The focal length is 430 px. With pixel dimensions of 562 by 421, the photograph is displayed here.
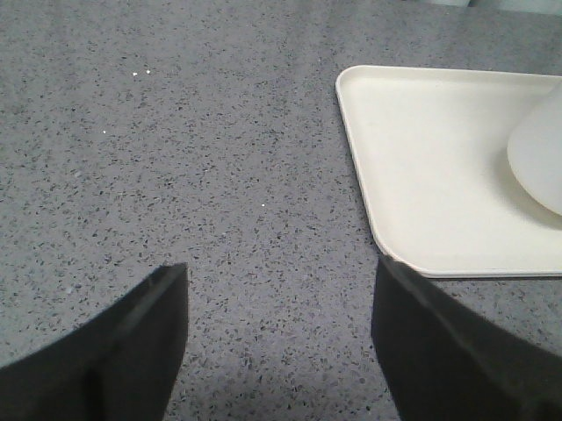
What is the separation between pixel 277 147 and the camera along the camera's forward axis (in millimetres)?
337

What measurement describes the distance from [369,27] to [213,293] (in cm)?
35.4

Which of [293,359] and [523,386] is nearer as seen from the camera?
[523,386]

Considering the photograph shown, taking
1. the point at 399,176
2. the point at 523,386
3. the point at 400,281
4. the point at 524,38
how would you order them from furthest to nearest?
1. the point at 524,38
2. the point at 399,176
3. the point at 400,281
4. the point at 523,386

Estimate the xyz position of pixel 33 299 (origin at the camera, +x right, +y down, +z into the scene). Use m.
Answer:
(-0.136, 0.060, 0.238)

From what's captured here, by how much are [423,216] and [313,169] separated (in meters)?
0.087

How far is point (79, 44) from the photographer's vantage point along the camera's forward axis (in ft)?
1.285

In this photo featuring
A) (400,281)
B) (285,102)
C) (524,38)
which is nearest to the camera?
(400,281)

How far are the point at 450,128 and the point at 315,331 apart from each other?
8.86 inches

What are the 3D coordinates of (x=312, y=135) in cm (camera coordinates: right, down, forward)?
(2.5, -4.5, 35.1)

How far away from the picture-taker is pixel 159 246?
26.8cm

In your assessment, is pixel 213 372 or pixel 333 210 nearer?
pixel 213 372

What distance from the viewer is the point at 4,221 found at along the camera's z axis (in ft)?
0.876

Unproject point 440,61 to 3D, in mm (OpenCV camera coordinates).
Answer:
(163, -133, 446)

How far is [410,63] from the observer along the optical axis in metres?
0.438

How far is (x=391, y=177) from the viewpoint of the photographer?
1.080ft

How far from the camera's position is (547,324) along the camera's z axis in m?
0.266

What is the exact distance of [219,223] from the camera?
285 millimetres

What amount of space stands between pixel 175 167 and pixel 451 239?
7.91 inches

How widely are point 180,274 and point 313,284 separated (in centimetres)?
16.6

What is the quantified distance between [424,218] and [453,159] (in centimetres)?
7.3

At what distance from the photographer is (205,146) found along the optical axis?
0.328m

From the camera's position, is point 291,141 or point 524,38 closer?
point 291,141
